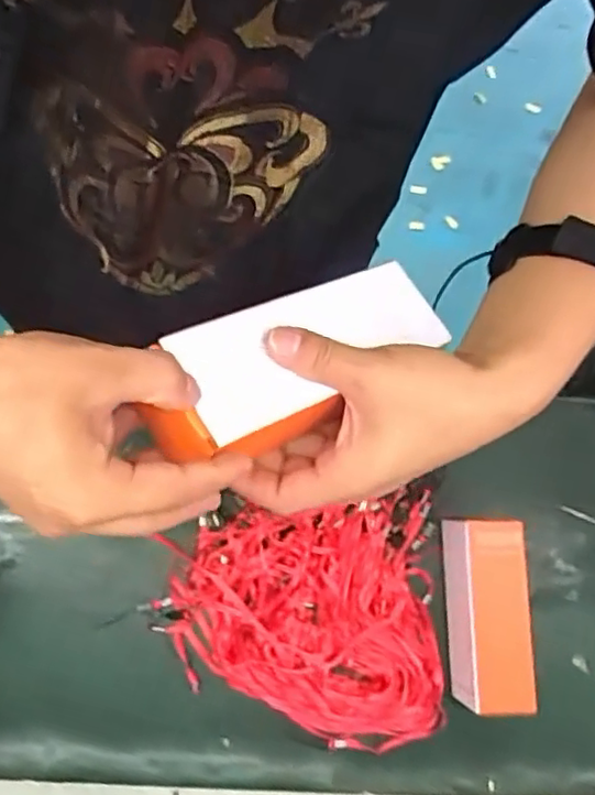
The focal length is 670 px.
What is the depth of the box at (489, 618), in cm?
67.0
